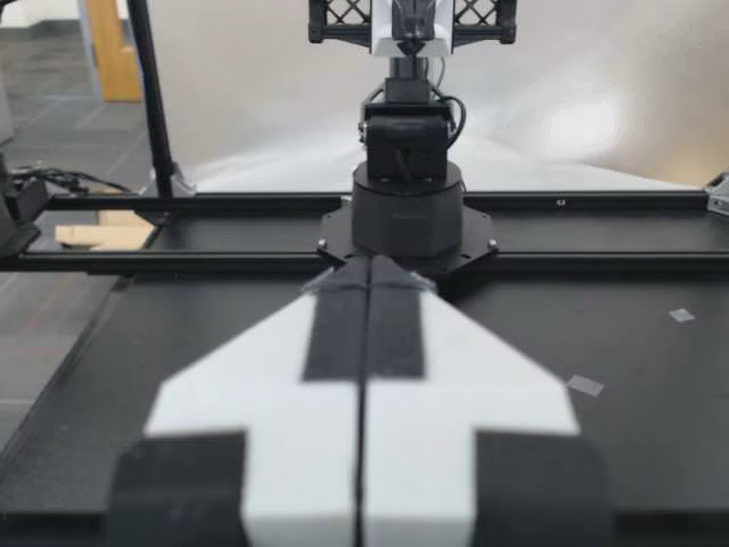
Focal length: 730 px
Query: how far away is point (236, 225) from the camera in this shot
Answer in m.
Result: Around 0.919 m.
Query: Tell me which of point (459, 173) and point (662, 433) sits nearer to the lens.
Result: Point (662, 433).
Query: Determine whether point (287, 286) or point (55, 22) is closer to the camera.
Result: Point (287, 286).
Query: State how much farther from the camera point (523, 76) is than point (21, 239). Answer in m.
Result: Around 0.294 m.
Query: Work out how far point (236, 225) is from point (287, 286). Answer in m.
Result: Around 0.179 m.
